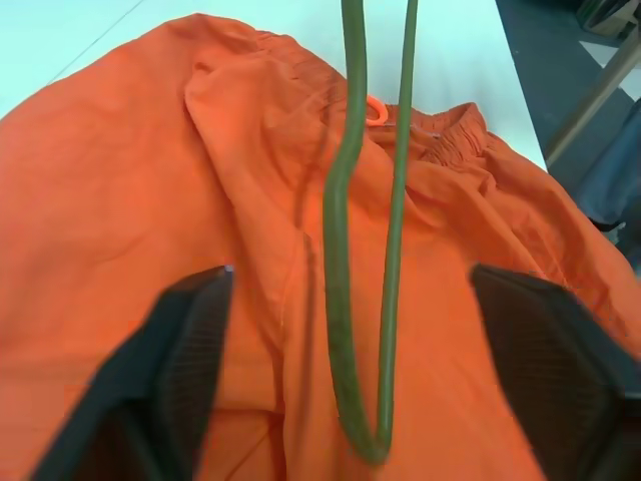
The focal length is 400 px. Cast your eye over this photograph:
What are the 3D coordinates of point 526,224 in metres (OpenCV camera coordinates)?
(0.122, -0.011, 0.237)

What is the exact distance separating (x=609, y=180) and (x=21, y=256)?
55.60 inches

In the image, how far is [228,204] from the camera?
21.7 centimetres

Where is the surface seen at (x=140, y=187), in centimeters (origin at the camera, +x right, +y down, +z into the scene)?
(-10.0, -3.0, 21.7)

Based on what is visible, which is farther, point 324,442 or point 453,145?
point 453,145

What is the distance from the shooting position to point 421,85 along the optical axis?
36.9 cm

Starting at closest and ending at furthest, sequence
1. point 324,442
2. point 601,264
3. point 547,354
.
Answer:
point 547,354 < point 324,442 < point 601,264

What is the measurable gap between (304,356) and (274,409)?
0.080 feet

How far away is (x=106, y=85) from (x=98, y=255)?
0.128m

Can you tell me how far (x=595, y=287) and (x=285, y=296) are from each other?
0.167 meters

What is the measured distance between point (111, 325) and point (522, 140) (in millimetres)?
336

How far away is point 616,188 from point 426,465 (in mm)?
1333

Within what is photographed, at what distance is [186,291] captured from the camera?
0.080 metres

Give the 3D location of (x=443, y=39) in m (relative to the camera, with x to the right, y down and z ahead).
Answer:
(0.134, -0.227, 0.437)

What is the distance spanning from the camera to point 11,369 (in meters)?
0.152

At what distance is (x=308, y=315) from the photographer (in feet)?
0.594

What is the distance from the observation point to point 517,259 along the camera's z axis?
0.715 feet

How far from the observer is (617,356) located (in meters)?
0.062

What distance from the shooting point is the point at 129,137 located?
0.769 ft

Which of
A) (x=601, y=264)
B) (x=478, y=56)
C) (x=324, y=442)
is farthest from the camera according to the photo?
(x=478, y=56)

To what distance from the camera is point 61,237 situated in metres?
0.189

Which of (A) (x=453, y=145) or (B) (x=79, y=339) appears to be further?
(A) (x=453, y=145)

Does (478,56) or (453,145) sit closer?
(453,145)
